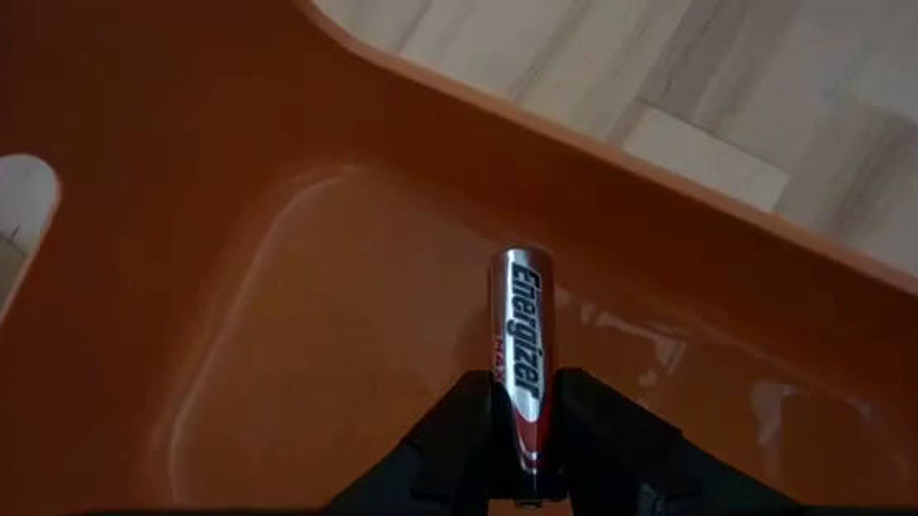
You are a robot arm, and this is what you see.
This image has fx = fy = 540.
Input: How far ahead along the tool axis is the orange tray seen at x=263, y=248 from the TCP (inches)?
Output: 2.2 in.
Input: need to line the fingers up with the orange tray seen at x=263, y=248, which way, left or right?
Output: Left.
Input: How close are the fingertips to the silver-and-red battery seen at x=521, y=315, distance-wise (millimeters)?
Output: 19 mm.
